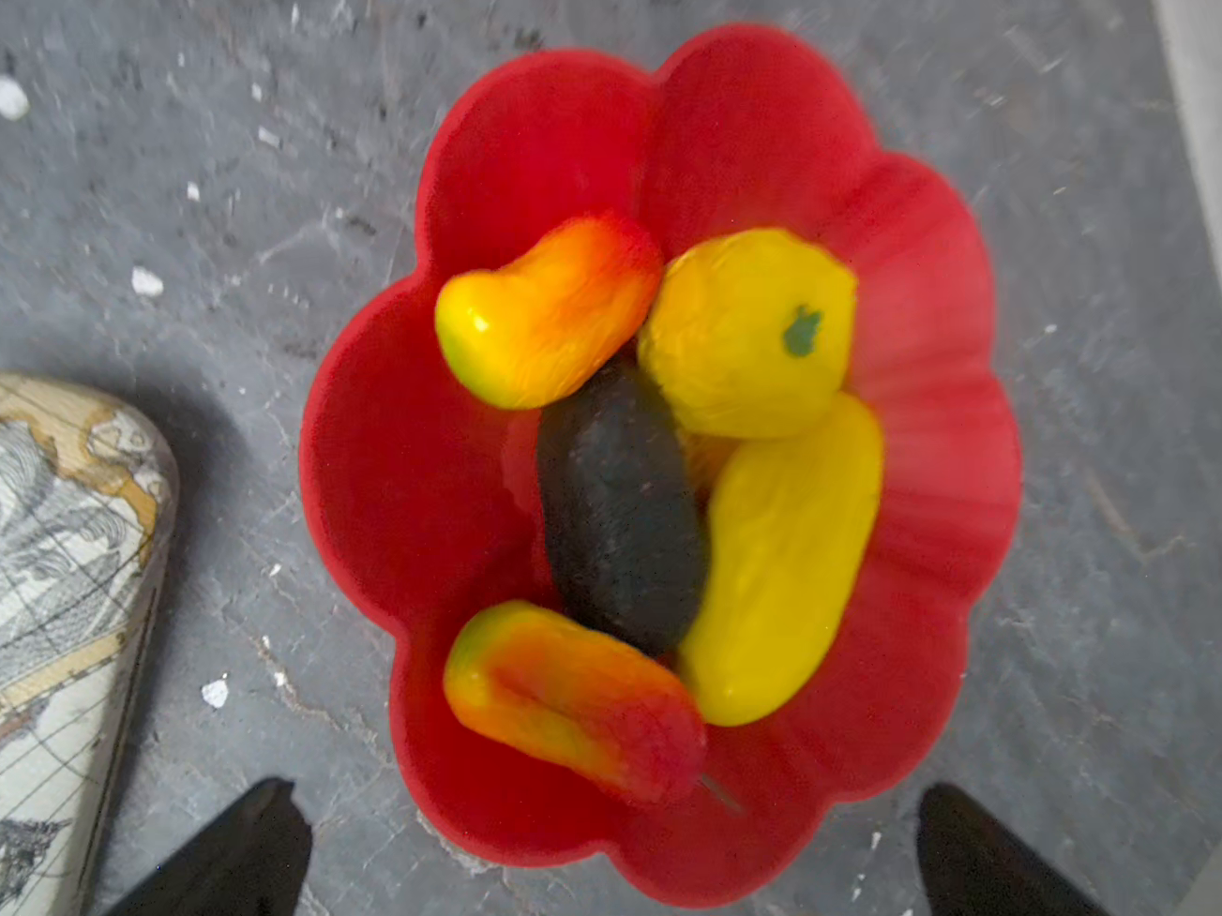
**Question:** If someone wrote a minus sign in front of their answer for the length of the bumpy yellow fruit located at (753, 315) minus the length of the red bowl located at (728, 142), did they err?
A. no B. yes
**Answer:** A

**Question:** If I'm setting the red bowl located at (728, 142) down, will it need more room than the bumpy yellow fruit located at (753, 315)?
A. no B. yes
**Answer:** B

